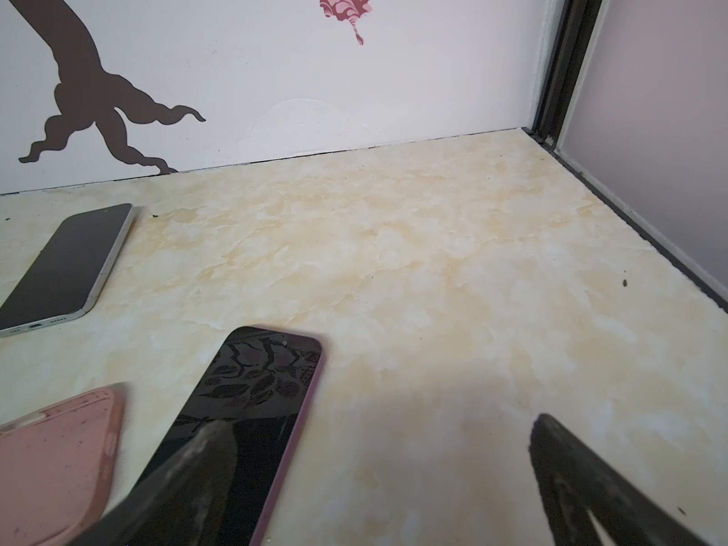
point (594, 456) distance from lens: 7 cm
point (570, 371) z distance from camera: 18 cm
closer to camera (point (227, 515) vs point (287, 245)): Point (227, 515)
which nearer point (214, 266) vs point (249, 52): Point (214, 266)
